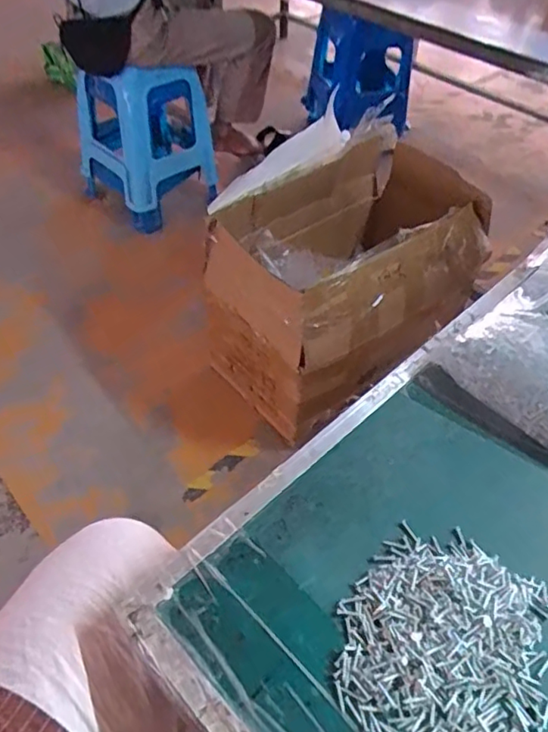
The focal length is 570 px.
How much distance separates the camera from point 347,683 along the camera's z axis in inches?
16.08

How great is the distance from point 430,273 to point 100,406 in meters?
0.925

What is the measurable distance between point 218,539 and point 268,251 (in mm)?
1120

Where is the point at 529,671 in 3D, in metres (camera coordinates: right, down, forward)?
(0.185, 0.221, 0.416)

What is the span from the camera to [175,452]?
1504 millimetres

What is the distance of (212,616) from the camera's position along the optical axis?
0.447 meters

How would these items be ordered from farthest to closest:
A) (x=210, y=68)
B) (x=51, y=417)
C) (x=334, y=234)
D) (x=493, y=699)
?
(x=210, y=68)
(x=334, y=234)
(x=51, y=417)
(x=493, y=699)

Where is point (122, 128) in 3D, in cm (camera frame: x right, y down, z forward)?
(-50.0, -78.5, 189.9)

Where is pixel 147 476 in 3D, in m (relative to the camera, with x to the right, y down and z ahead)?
(-0.325, 0.284, 1.477)

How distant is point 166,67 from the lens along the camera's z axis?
68.75 inches

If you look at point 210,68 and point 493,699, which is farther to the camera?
point 210,68

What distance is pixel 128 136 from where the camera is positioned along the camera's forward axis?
6.195 ft

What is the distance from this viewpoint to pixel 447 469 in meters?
0.538

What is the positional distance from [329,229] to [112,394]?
770 mm

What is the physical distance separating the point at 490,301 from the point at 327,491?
0.336 m

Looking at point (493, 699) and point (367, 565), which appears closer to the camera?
point (493, 699)

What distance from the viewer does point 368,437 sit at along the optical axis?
566 millimetres

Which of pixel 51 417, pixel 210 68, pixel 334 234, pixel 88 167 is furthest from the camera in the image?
pixel 88 167

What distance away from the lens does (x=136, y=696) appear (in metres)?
0.455

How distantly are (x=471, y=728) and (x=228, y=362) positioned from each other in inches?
46.34

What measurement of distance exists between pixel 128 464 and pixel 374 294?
77.1cm

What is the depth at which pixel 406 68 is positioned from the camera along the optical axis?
2304 millimetres

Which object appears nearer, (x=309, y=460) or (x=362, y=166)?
(x=309, y=460)
